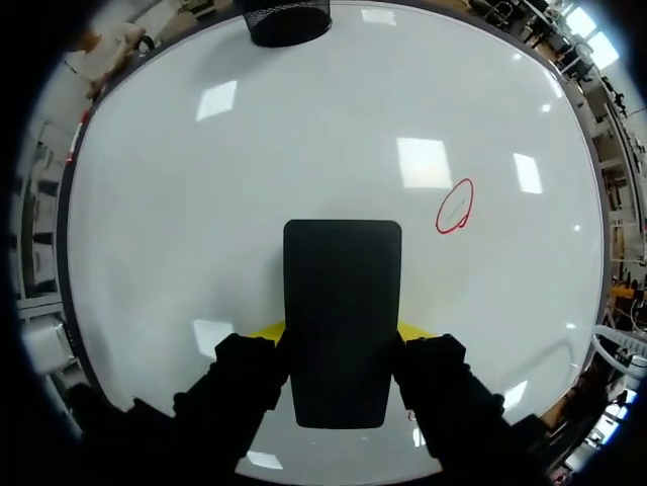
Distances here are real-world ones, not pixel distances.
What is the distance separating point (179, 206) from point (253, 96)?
99 millimetres

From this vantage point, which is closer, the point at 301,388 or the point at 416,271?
the point at 301,388

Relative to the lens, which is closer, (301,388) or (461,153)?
(301,388)

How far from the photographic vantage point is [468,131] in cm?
12.5

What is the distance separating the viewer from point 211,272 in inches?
4.93

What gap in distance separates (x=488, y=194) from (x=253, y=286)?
0.176 metres

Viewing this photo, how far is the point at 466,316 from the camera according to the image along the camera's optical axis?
0.124 meters

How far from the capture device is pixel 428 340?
0.074m

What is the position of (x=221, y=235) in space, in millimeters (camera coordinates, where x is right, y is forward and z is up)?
(-74, 125, 5)

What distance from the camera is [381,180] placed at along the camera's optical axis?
12.5cm

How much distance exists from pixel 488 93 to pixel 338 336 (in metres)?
0.238

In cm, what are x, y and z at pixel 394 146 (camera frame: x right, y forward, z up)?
(3.8, 12.5, 6.3)

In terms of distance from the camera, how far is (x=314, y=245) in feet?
0.277

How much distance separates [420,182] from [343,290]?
0.284ft

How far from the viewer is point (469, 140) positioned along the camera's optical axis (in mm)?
124

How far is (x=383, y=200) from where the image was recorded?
125 millimetres

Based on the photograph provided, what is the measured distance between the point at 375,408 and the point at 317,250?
8.5 centimetres

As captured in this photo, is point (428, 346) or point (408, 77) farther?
point (408, 77)

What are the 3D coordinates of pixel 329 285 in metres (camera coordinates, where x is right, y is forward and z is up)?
(-0.003, 0.084, -0.016)

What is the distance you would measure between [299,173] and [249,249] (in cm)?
5.6

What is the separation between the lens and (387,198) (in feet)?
0.409
